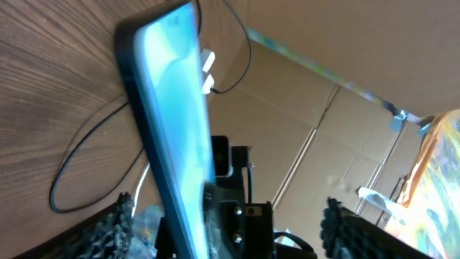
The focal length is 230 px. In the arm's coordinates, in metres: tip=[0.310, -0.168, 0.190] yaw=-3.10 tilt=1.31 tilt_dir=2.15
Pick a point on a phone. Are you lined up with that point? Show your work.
Phone: at (157, 43)
Where the gripper would land, going straight down: (182, 187)
Offset right in the picture ≈ 0.039 m (measured in the arm's xy plane; from this camera angle, the point appears left of the landing spot)
Offset up in the picture ≈ 0.035 m
Picture right, in the arm's axes = (cos(yaw), sin(yaw)) = (cos(-3.10), sin(-3.10)) = (-0.999, -0.042)
Picture up, in the arm's axes = (-sin(yaw), cos(yaw)) = (0.042, -0.999)
Move = offset right * picture right + offset up * picture up = 0.039 * (-0.999, -0.042) + 0.035 * (0.042, -0.999) = (-0.037, -0.037) m
Target = tip + move = (0.310, -0.168) + (-0.037, -0.037) = (0.273, -0.205) m
Length of the move = sqrt((-0.037)^2 + (-0.037)^2) = 0.052 m
Lined up (within 0.02 m)? 0.052 >= 0.02, so no
